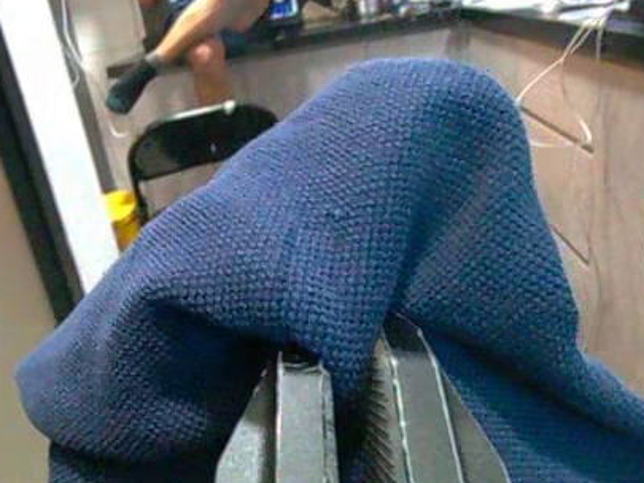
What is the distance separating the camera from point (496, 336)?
0.104 metres

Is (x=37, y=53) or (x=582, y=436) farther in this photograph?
(x=37, y=53)

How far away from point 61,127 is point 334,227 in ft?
3.397

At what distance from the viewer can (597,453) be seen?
4.49 inches

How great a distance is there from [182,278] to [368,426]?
0.107 feet

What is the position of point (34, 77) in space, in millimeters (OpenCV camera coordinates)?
(-434, -249, 954)

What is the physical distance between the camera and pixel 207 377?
99 millimetres

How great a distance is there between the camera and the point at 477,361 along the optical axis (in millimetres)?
108

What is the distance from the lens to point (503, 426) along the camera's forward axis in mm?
107

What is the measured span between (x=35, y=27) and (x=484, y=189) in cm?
104.2

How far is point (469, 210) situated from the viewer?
103 mm

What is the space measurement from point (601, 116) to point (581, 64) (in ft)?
0.376

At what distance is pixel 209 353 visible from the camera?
97mm

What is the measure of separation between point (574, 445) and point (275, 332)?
0.058 m

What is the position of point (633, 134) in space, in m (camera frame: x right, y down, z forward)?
(0.496, -0.172, 1.095)

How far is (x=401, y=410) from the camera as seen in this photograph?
7.9 centimetres

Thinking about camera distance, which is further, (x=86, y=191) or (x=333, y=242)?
(x=86, y=191)

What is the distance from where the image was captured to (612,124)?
1163 mm

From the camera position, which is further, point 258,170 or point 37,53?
point 37,53

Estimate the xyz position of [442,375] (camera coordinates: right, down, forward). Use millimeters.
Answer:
(15, 17, 85)

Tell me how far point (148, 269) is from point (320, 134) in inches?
1.40
